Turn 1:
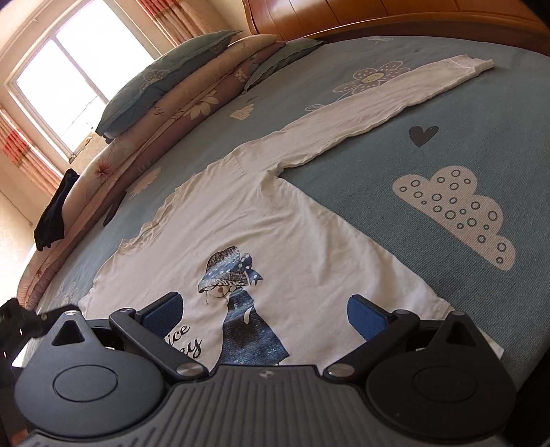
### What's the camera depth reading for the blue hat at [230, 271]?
Roughly 0.261 meters.

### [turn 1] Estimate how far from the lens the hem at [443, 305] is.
Maybe 0.127 meters.

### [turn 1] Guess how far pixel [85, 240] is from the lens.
The camera is 0.862 meters from pixel [85, 240].

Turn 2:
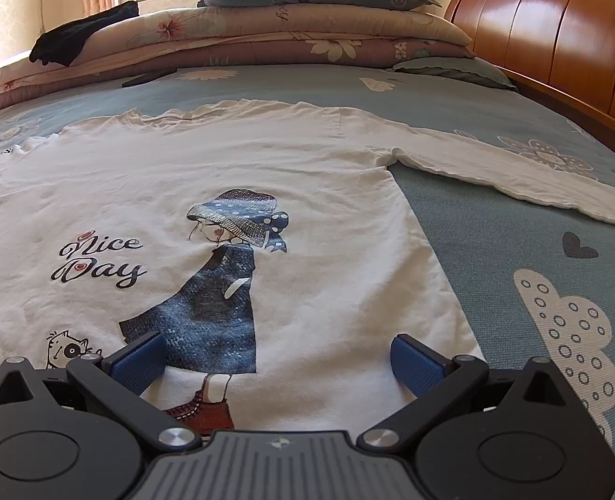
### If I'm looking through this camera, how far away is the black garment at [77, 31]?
The camera is 0.726 meters from the black garment at [77, 31].

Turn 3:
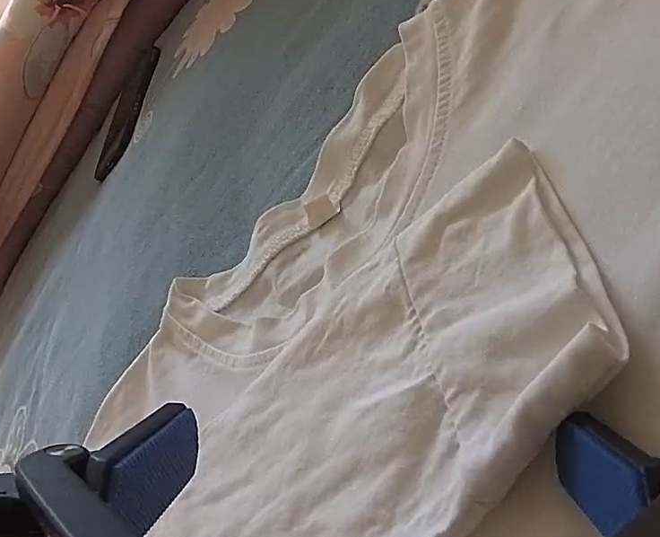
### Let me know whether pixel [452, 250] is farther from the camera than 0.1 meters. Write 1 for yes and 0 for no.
1

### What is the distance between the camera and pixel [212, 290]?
0.328 meters from the camera.

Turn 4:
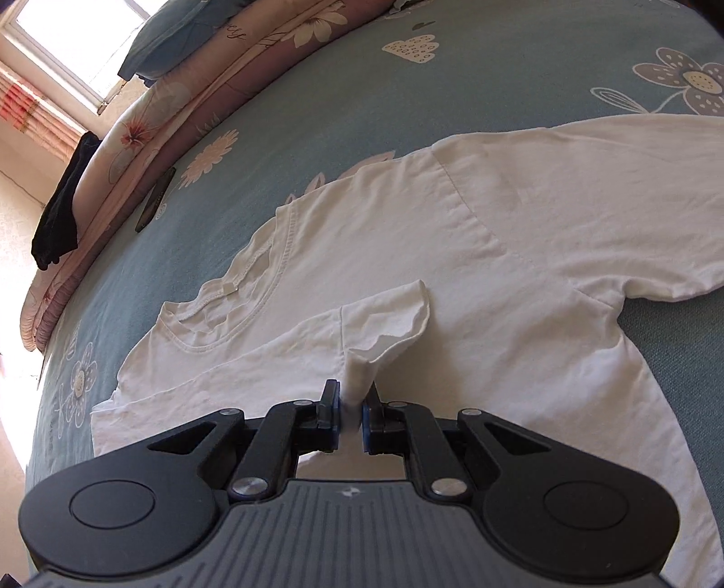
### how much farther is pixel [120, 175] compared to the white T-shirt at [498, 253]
It's 0.478 meters farther away.

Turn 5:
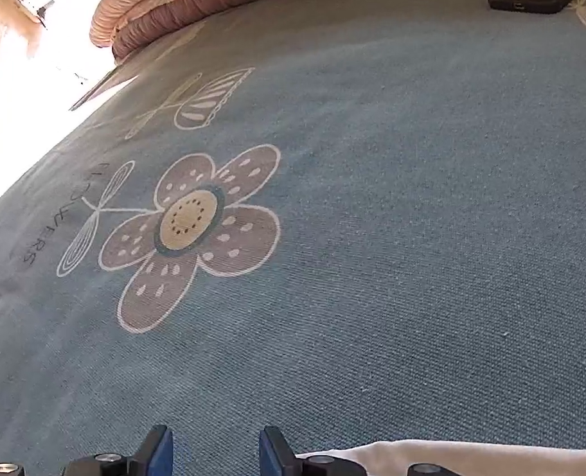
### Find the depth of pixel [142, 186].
It's roughly 0.384 meters from the lens.

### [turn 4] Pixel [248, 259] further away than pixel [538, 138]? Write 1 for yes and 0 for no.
1

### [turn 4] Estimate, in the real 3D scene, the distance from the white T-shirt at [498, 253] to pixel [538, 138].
That's roughly 0.106 meters.

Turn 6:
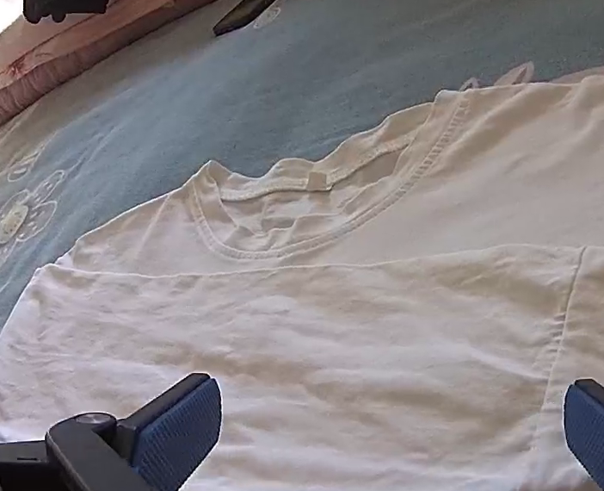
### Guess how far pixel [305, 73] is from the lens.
It's 0.495 meters away.

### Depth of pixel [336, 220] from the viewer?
I'd say 0.323 meters.

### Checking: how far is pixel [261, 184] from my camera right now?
Estimated at 0.391 meters.

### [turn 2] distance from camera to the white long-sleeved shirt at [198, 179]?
It's roughly 0.280 meters from the lens.

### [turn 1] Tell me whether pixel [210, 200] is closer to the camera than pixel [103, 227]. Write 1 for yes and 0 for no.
1

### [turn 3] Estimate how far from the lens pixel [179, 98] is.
Around 0.524 meters.

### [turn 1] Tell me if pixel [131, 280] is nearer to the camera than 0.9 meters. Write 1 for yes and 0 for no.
1

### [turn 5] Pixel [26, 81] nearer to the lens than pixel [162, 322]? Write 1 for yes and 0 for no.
0

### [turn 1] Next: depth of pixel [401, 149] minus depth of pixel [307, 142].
Estimated -0.103 meters.

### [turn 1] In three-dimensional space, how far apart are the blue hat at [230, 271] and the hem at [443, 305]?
They're about 0.199 meters apart.

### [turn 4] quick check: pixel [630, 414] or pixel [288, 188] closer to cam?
Pixel [630, 414] is in front.

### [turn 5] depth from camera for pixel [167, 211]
About 0.337 meters.

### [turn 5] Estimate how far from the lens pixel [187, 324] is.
Roughly 0.246 meters.

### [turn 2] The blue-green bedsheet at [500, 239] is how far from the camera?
Its depth is about 0.225 meters.

